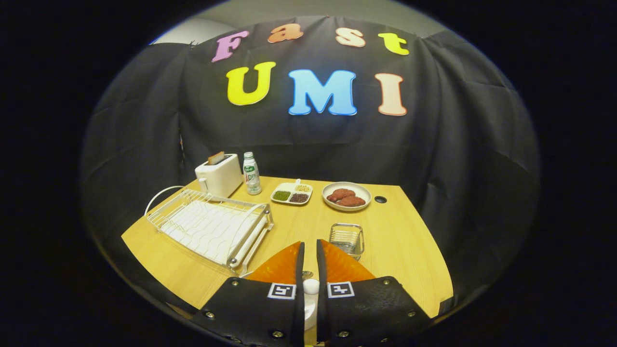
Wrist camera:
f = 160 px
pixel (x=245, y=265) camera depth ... 30.1 centimetres
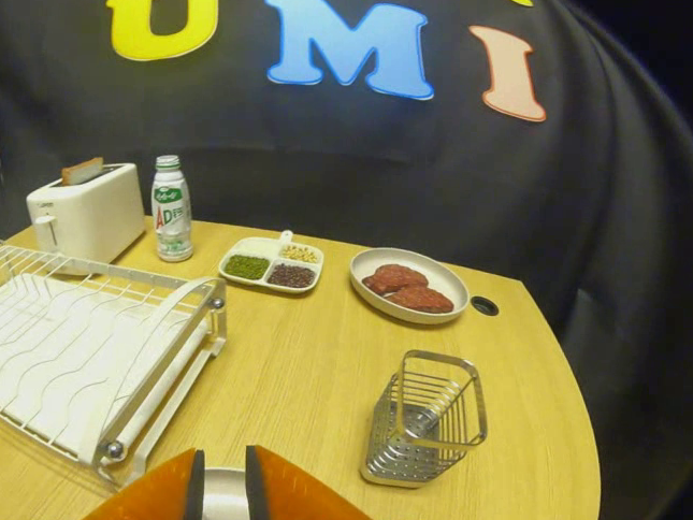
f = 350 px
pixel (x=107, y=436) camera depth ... 15.4 centimetres
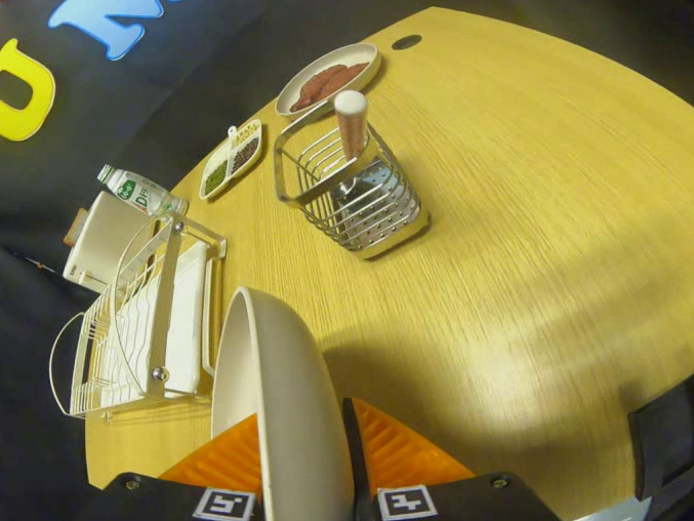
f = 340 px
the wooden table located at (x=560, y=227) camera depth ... 20.3 centimetres
